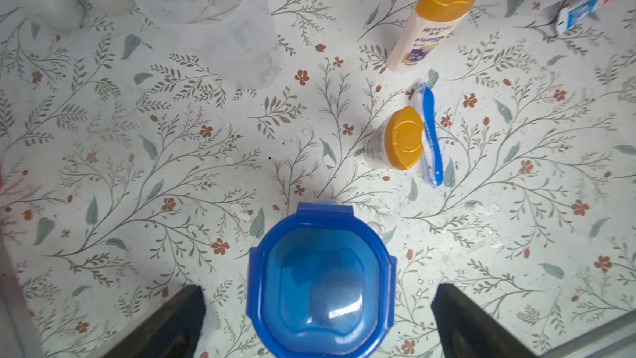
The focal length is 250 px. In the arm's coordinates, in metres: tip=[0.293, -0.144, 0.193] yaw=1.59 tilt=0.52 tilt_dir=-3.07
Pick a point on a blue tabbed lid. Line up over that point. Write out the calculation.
Blue tabbed lid: pixel (322, 263)
Going straight down, the gripper lands at: (328, 258)
Error right in the picture ≈ -0.003 m
Error up in the picture ≈ -0.003 m
Picture right, in the arm's axes = (cos(yaw), sin(yaw)) = (cos(1.59), sin(1.59)) = (-0.019, 1.000)
Picture up, in the arm's axes = (-sin(yaw), cos(yaw)) = (-1.000, -0.019)
Move = error right * picture right + error up * picture up = -0.003 * (-0.019, 1.000) + (-0.003) * (-1.000, -0.019) = (0.003, -0.003) m
New position = tip + move = (0.293, -0.144) + (0.003, -0.003) = (0.296, -0.147) m
Length of the move = sqrt(0.003^2 + (-0.003)^2) = 0.004 m
Lined up already (within 0.02 m)? 0.004 < 0.02, so yes
